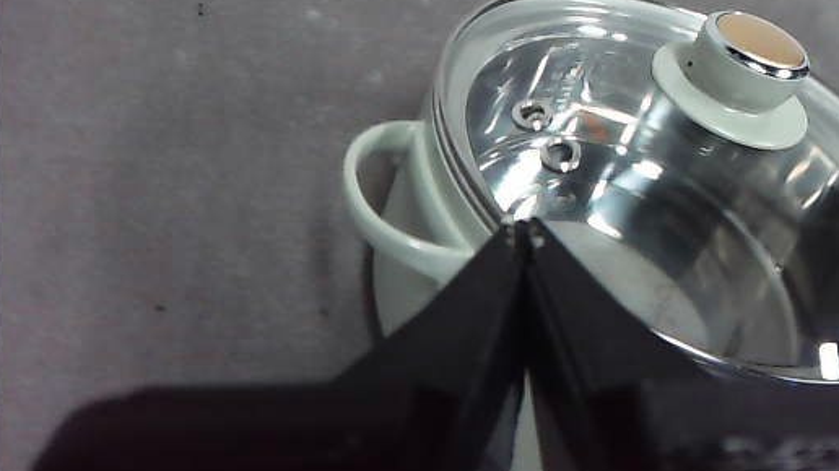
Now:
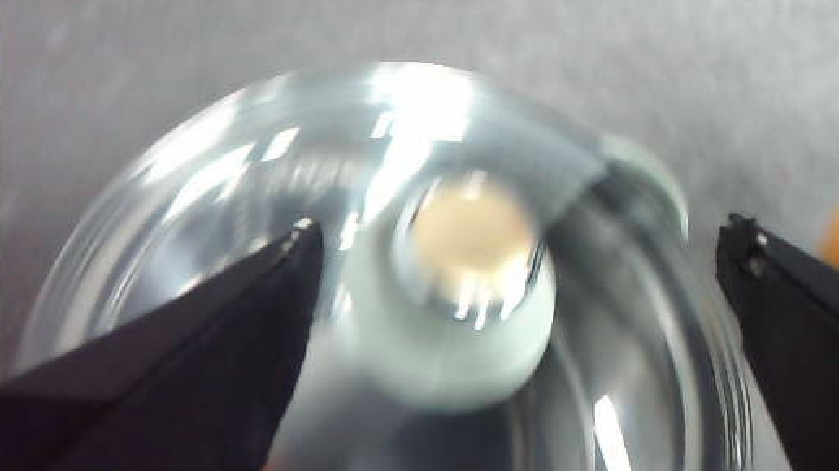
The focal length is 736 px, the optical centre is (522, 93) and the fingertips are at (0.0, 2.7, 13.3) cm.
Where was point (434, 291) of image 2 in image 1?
[732, 46]
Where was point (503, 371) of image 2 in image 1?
[766, 132]
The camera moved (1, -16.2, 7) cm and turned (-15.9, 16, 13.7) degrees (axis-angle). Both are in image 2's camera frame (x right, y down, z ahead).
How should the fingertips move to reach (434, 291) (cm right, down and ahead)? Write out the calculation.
In image 1: (732, 46)
Lens distortion: small
With the camera's turn undone = (732, 46) rotated by (15.9, -16, -13.7) degrees = (486, -188)
Disparity in y = -188 - 291 = -479 px
Pixels from centre = -188 - 93 = -281 px
Depth = (focal length * move down - pixels from centre * move ahead) / disparity = (736 * (-16.2) - (-281) * 7) / (-479) = (-11923.2 - (-1967)) / (-479) = -9956.2 / (-479) = 20.8 cm
Right of the camera = (x - centre x) * depth / focal length = (434 - 522) * 20.8 / 736 = -2.5 cm
Down from the camera = (y - centre y) * depth / focal length = (291 - 93) * 20.8 / 736 = 5.6 cm
Offset = (right, down, depth) - fingertips = (-2.5, 5.6, 20.8) - (0.0, 2.7, 13.3) = (-2.5, 2.9, 7.5) cm
Between the fingers? no
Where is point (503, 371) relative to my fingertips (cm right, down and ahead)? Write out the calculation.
In image 1: (766, 132)
Lens distortion: small
With the camera's turn undone = (766, 132) rotated by (15.9, -16, -13.7) degrees = (535, -105)
Disparity in y = -105 - 371 = -476 px
Pixels from centre = -105 - 93 = -198 px
Depth = (focal length * move down - pixels from centre * move ahead) / disparity = (736 * (-16.2) - (-198) * 7) / (-476) = (-11923.2 - (-1386)) / (-476) = -10537.2 / (-476) = 22.1 cm
Right of the camera = (x - centre x) * depth / focal length = (503 - 522) * 22.1 / 736 = -0.6 cm
Down from the camera = (y - centre y) * depth / focal length = (371 - 93) * 22.1 / 736 = 8.3 cm
Offset = (right, down, depth) - fingertips = (-0.6, 8.3, 22.1) - (0.0, 2.7, 13.3) = (-0.6, 5.6, 8.8) cm
Between the fingers? no
